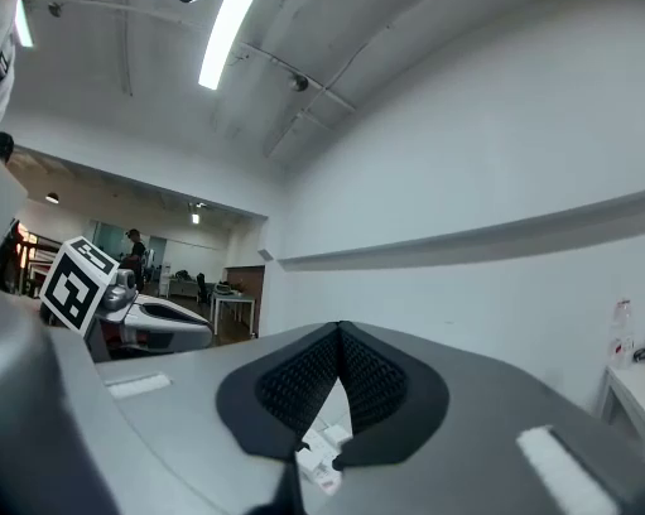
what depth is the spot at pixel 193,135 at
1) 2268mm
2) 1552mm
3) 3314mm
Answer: 1)
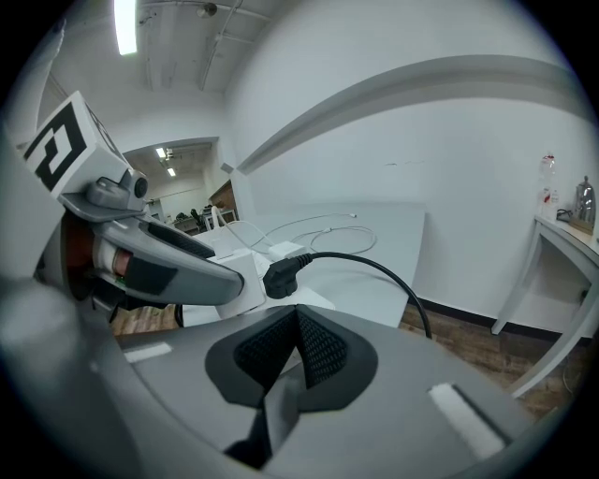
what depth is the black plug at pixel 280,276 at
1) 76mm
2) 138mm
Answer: 2)
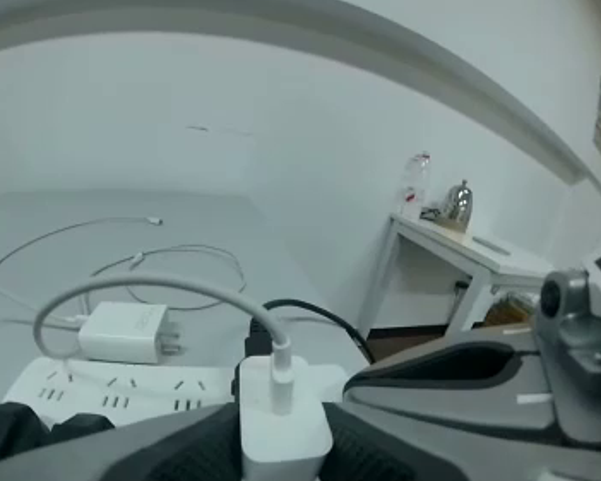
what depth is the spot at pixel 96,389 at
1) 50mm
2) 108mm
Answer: 2)
